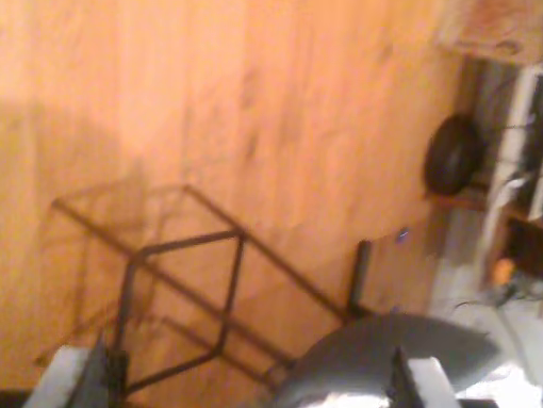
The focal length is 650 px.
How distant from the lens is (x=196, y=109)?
1.468 feet

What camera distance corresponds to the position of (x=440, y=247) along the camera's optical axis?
3.165ft

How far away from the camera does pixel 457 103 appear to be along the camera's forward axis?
0.795 m

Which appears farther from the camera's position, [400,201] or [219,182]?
[400,201]

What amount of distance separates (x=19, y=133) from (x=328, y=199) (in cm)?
35.6

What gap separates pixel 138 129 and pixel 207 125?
2.50 inches

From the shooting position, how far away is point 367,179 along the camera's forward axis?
2.277 feet

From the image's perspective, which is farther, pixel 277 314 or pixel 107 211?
pixel 277 314

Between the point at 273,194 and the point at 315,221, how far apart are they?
9.3 cm

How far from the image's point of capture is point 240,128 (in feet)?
1.615

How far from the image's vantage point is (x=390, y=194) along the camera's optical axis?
75.4 cm

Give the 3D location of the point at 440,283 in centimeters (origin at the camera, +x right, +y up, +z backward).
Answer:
(26.2, -12.4, -101.9)

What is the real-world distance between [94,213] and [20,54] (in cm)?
11.7

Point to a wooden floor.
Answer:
(225,77)

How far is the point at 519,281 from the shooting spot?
0.979 m

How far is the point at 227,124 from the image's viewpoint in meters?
0.479

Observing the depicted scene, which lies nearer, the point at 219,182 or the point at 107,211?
the point at 107,211

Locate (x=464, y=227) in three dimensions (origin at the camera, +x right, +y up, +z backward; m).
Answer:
(0.289, -0.035, -0.983)
